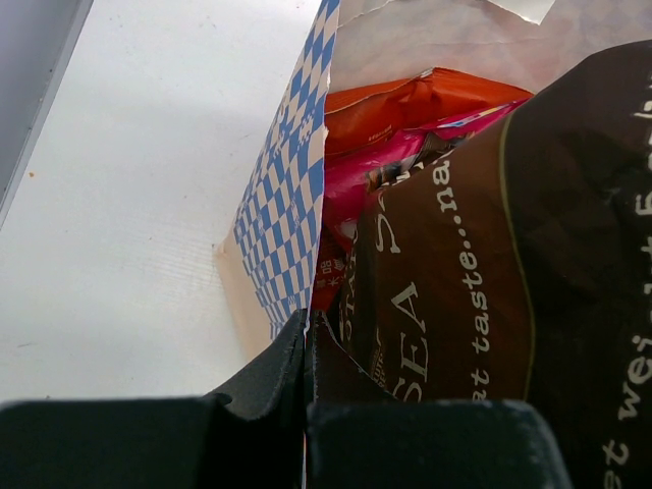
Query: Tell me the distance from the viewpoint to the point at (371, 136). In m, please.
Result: 0.262 m
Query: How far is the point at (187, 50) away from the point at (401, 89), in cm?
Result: 25.7 cm
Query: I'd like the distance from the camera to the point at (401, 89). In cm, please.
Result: 25.9 cm
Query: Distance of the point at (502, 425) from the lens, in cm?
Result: 3.2 cm
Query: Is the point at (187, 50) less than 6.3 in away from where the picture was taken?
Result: No
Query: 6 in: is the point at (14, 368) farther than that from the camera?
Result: Yes
